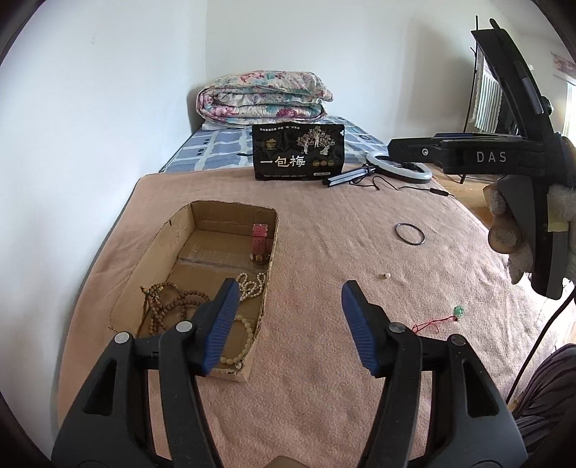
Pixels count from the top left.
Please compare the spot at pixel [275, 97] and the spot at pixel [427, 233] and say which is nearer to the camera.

spot at pixel [427, 233]

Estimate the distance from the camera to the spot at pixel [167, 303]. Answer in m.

0.26

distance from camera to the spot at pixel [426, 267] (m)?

0.34

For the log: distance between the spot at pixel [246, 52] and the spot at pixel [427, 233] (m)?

1.59

